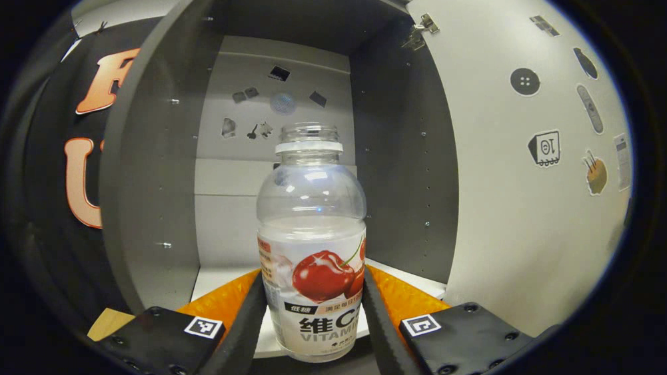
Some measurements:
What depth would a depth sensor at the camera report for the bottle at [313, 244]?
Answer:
~0.094m
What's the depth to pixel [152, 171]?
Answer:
~0.129m
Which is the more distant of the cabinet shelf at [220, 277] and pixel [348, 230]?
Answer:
The cabinet shelf at [220, 277]
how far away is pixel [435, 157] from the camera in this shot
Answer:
~0.294m
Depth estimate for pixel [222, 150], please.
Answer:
~0.358m
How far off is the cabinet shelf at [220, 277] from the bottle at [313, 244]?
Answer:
~0.325m
